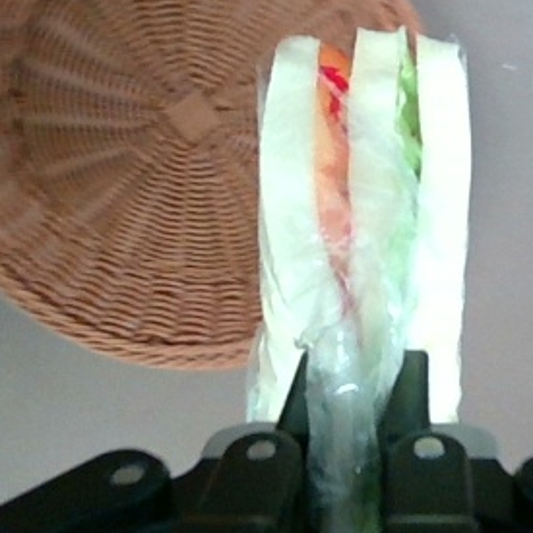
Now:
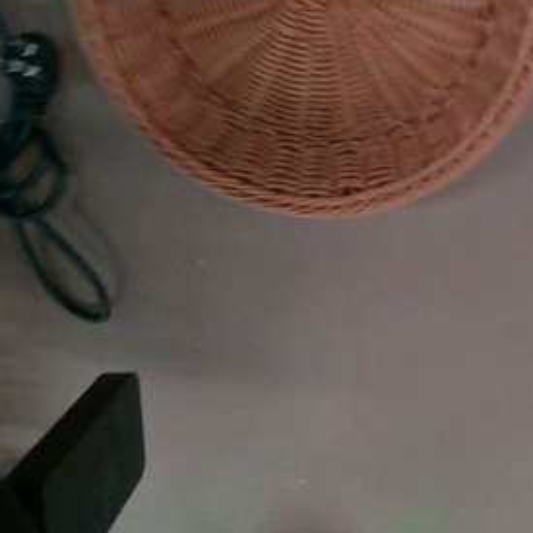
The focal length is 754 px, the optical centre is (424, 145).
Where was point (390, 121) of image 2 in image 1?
[222, 274]
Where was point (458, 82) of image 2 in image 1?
hidden
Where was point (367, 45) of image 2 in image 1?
[222, 195]
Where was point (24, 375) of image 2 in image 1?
out of view
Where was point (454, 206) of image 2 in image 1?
hidden
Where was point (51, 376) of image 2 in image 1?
out of view
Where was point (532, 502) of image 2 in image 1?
out of view
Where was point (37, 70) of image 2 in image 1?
out of view
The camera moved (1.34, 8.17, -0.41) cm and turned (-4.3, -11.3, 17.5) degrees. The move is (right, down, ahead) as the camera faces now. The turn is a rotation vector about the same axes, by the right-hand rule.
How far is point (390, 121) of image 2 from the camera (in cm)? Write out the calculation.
Match in image 1: (222, 274)
Lens distortion: small
Without the rotation = (222, 274) rotated by (4.3, 11.3, -17.5) degrees = (412, 245)
Shift in y = 245 - 121 = 124 px
Pixels from centre = 245 - 145 = 100 px
Depth = (focal length * move down - pixels from centre * move ahead) / shift = (754 * 8.17 - 100 * (-0.41)) / 124 = (6160.18 - (-41)) / 124 = 6201.18 / 124 = 50.0 cm
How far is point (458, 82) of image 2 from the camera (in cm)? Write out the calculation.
Match in image 1: hidden, so can't triangulate
Depth by eye: about 48.1 cm
